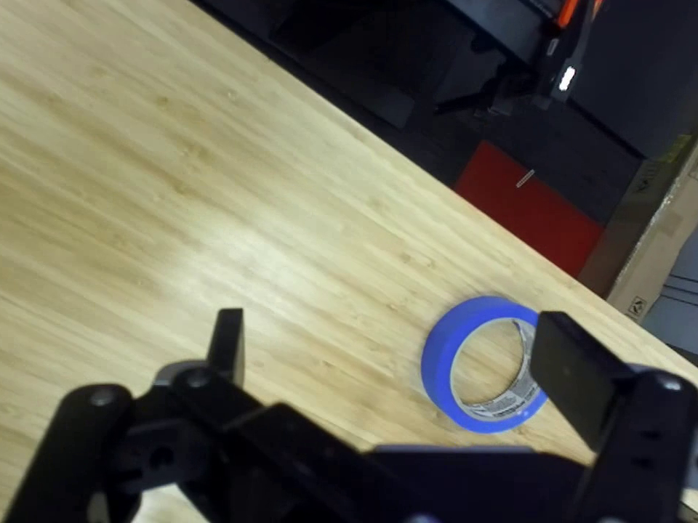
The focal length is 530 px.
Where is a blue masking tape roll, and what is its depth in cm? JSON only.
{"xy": [491, 416], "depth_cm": 41.2}
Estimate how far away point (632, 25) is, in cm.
49.9
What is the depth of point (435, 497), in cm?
7.9
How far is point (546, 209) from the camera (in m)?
1.41
